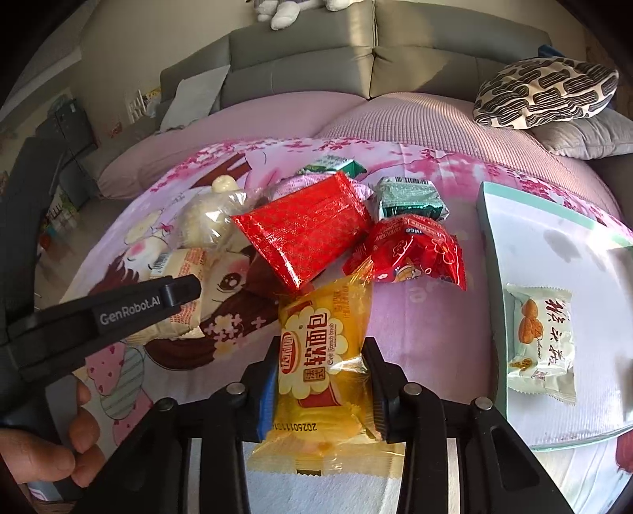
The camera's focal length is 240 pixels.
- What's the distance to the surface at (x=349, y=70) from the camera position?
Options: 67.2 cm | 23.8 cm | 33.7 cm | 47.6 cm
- 67.2 cm
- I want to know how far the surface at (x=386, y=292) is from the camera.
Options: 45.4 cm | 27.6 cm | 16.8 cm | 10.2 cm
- 16.8 cm
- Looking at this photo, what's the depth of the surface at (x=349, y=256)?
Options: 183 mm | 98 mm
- 183 mm
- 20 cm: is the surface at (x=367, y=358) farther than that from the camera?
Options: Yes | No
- No
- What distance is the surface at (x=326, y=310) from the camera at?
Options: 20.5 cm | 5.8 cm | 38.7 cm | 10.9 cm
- 10.9 cm
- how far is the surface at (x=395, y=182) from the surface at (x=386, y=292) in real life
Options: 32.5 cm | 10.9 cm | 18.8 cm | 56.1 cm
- 10.9 cm
